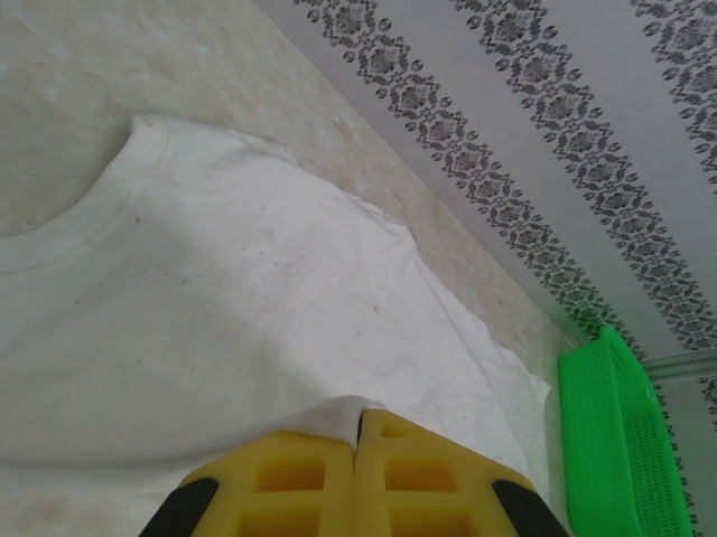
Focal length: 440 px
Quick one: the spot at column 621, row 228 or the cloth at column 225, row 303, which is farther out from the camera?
The spot at column 621, row 228 sits farther back.
